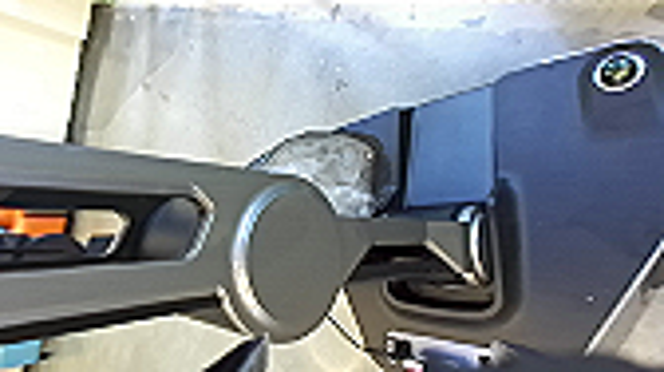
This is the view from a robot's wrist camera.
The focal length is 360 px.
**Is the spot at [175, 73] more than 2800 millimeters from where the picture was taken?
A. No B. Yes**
A.

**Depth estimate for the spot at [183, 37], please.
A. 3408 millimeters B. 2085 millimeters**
B.

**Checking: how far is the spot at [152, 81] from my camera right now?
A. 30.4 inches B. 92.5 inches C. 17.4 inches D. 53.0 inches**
B.

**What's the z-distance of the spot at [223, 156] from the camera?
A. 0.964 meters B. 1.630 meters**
B.

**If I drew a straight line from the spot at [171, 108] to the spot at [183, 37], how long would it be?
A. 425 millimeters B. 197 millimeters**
A.

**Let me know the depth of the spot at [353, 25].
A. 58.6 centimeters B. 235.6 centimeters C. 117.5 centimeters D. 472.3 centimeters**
C.

